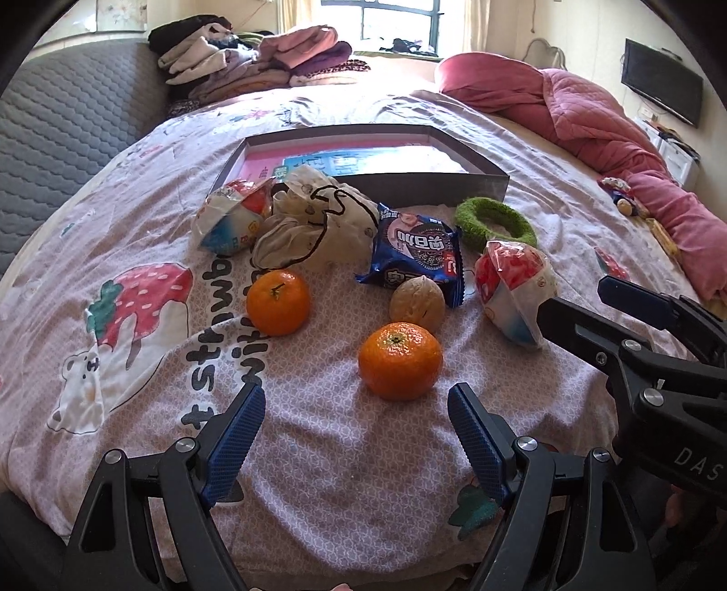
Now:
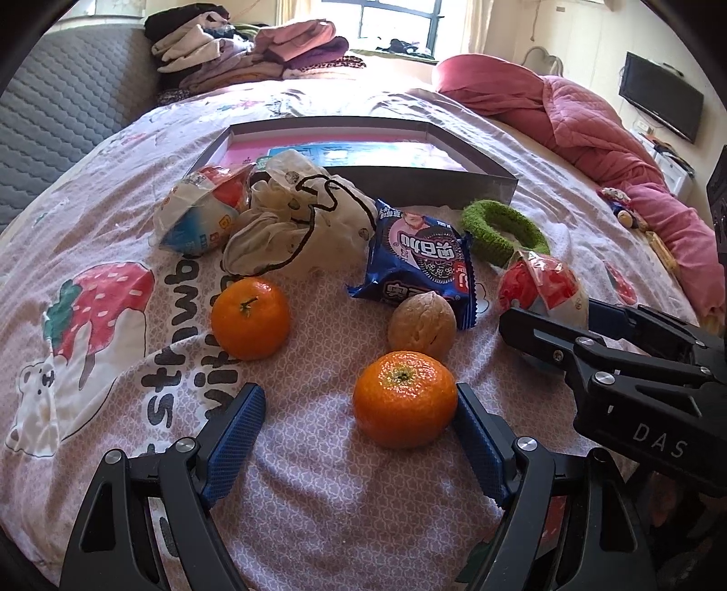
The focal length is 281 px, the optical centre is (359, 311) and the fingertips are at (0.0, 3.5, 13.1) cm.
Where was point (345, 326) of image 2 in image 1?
[355, 307]
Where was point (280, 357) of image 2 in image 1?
[302, 332]
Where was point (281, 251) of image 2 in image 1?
[301, 248]
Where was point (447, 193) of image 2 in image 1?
[447, 192]
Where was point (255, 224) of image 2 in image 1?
[278, 228]
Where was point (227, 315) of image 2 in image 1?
[260, 300]
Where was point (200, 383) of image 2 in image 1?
[236, 355]
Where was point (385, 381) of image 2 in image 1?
[382, 343]
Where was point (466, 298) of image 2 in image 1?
[454, 281]
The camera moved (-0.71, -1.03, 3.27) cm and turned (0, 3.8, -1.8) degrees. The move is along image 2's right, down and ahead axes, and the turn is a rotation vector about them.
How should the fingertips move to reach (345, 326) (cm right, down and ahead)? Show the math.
In image 1: (355, 307)
Lens distortion: small
Without the rotation = (355, 307) rotated by (0, -3.8, 1.8) degrees = (336, 307)
Disparity in y = 307 - 326 = -19 px
Pixels from centre = 307 - 311 = -4 px
Depth = (focal length × move down - pixels from centre × move ahead) / disparity = (281 × (-1.03) - (-4) × 3.27) / (-19) = (-289.43 - (-13.08)) / (-19) = -276.35 / (-19) = 14.5 cm
Right of the camera = (x - centre x) × depth / focal length = (345 - 359) × 14.5 / 281 = -0.7 cm
Down from the camera = (y - centre y) × depth / focal length = (326 - 311) × 14.5 / 281 = 0.8 cm
From the fingertips = (right, down, depth) - fingertips = (-0.7, 0.8, 14.5) - (0.0, 3.5, 13.1) = (-0.7, -2.7, 1.4) cm
Between the fingers? no
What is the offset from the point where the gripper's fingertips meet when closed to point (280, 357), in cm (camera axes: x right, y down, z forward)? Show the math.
In image 1: (302, 332)
Lens distortion: small
Without the rotation = (302, 332) rotated by (0, -3.8, 1.8) degrees = (282, 330)
Disparity in y = 330 - 357 = -27 px
Pixels from centre = 330 - 311 = 19 px
Depth = (focal length × move down - pixels from centre × move ahead) / disparity = (281 × (-1.03) - 19 × 3.27) / (-27) = (-289.43 - 62.13) / (-27) = -351.56 / (-27) = 13.0 cm
Right of the camera ≈ -3.8 cm
Down from the camera ≈ 2.2 cm
From the fingertips = (right, down, depth) - fingertips = (-3.8, 2.2, 13.0) - (0.0, 3.5, 13.1) = (-3.8, -1.3, -0.1) cm
Between the fingers? maybe
